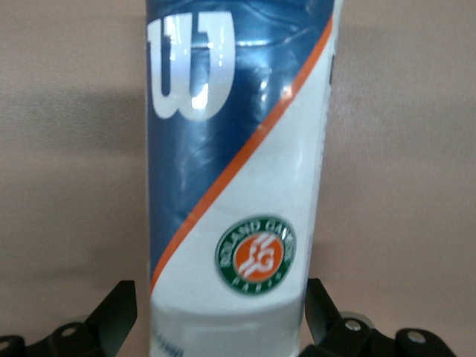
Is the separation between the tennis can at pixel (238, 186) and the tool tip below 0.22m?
yep
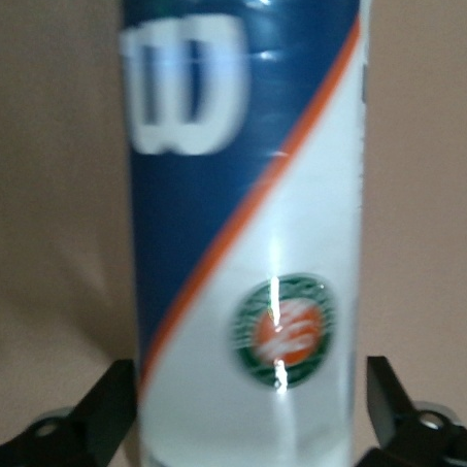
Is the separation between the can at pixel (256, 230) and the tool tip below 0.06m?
nope
